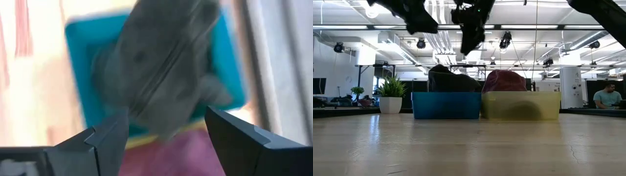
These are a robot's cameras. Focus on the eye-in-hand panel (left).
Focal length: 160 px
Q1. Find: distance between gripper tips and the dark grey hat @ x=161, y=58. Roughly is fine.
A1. 9 cm

